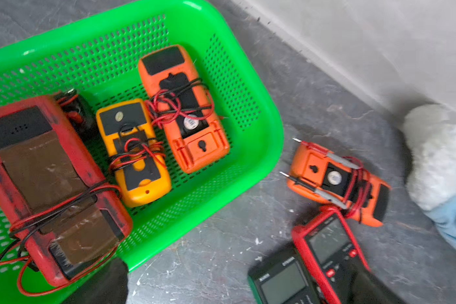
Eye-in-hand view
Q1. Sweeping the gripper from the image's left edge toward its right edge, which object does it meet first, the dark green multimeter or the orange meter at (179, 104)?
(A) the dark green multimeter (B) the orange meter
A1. (B) the orange meter

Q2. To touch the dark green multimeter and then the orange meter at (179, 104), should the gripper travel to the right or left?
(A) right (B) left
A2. (B) left

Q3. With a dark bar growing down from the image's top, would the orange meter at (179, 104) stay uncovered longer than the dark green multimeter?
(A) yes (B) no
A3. (B) no

